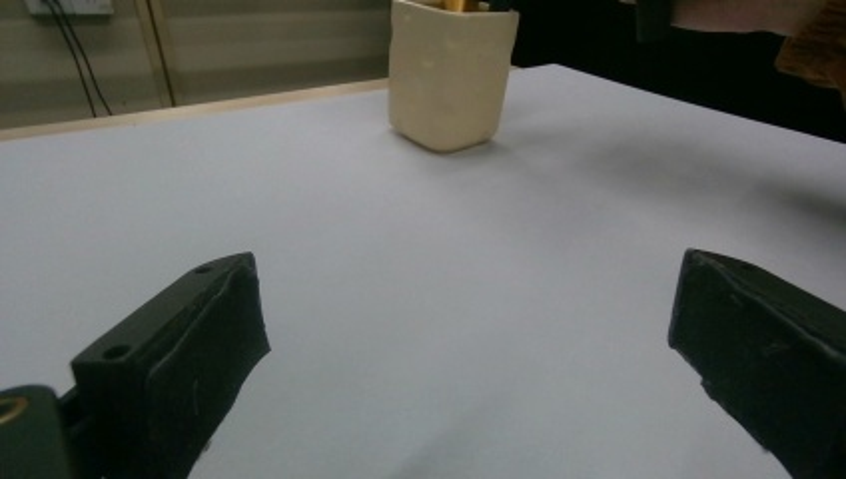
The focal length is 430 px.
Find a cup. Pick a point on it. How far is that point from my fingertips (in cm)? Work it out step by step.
Where the fingertips would meet: at (460, 268), depth ≈ 11.4 cm
Cup: at (451, 74), depth ≈ 32.3 cm
Ahead = object depth − fingertip depth = 32.3 − 11.4 = 20.9 cm
Right of the fingertips ≈ 1.1 cm
Down from the fingertips ≈ -13.1 cm
Straight-line distance = √(ahead² + right² + down²) = √(20.9² + 1.1² + (-13.1)²) = 24.7 cm
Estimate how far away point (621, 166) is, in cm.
38.1
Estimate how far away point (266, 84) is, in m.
1.52
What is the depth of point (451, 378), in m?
0.18
